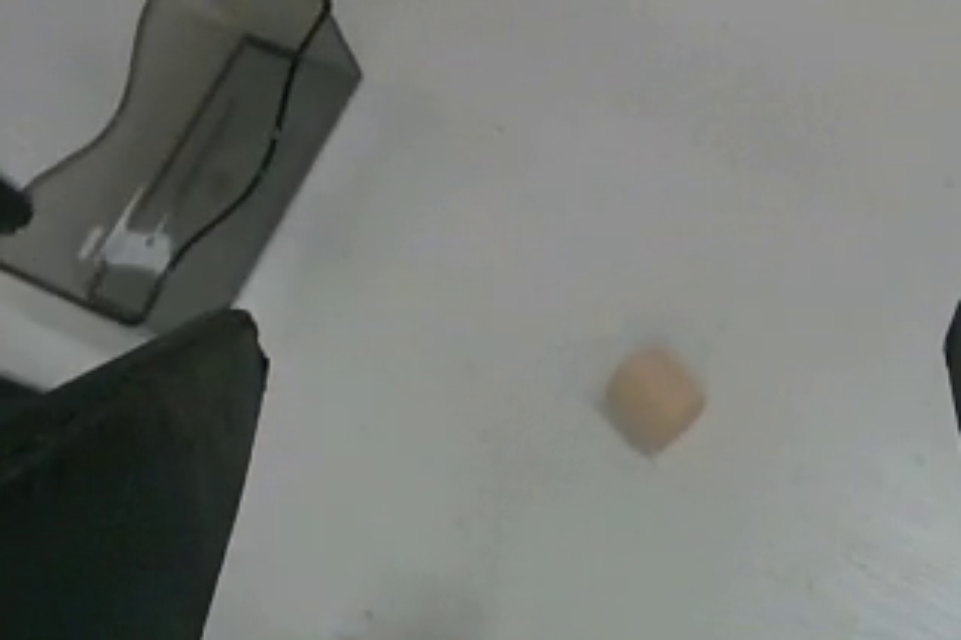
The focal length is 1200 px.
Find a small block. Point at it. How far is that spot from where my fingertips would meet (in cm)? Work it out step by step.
Where the fingertips would meet: at (603, 328), depth ≈ 14.9 cm
Small block: at (656, 398), depth ≈ 48.5 cm
Forward = object depth − fingertip depth = 48.5 − 14.9 = 33.6 cm
Right of the fingertips ≈ 0.9 cm
Down from the fingertips ≈ 7.2 cm
Distance = √(forward² + right² + down²) = √(33.6² + 0.9² + 7.2²) = 34.4 cm
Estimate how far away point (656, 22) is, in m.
0.568
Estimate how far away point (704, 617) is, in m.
0.459
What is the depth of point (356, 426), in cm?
50.1
